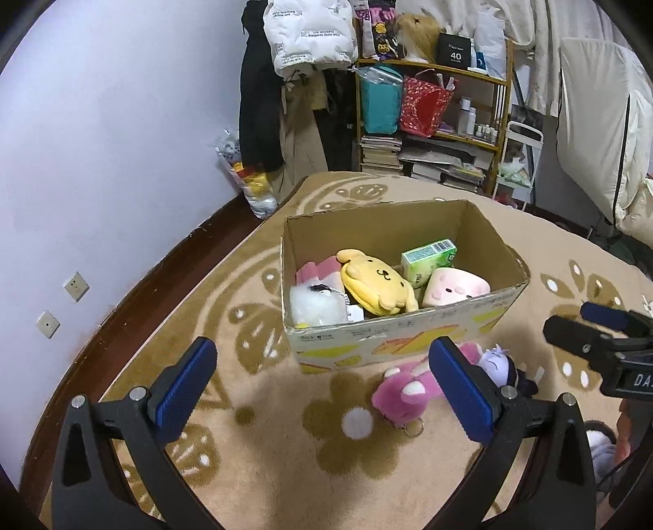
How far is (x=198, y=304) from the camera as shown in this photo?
0.35 metres

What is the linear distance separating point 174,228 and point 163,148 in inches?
14.65

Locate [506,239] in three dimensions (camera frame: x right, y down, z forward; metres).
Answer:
(0.361, -0.053, 0.400)

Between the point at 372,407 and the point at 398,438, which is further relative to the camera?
the point at 372,407

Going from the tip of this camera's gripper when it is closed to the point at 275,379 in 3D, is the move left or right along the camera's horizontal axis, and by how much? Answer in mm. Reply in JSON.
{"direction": "left", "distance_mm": 53}

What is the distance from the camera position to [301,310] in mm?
234

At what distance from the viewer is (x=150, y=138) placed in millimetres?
733

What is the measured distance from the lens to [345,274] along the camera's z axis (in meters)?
0.29

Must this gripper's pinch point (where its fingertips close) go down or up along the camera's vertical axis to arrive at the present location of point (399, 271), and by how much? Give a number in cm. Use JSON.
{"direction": "up", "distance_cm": 2.8}

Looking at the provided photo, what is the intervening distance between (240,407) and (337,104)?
1297 mm

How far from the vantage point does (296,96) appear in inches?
35.55

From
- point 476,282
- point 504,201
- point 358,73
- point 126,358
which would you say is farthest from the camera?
point 504,201

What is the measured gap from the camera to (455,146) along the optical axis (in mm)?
980

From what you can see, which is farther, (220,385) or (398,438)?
(220,385)

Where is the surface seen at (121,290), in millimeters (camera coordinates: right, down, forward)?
(-852, 104, 812)

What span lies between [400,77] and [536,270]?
0.95m

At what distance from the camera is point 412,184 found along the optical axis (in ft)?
1.88

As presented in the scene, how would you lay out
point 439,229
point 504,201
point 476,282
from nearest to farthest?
point 476,282, point 439,229, point 504,201

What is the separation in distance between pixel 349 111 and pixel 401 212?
1.06 metres

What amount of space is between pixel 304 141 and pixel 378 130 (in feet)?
1.13

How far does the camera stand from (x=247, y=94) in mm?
857

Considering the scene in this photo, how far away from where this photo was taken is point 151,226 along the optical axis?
0.89 m

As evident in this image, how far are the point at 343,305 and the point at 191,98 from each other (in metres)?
1.13

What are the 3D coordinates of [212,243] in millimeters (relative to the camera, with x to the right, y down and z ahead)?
(-572, -120, 1208)

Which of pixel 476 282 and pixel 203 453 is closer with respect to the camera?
pixel 203 453

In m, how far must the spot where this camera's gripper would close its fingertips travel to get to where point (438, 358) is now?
0.06

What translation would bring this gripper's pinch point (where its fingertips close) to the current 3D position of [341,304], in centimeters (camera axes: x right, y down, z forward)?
(1.9, 0.4, 12.0)
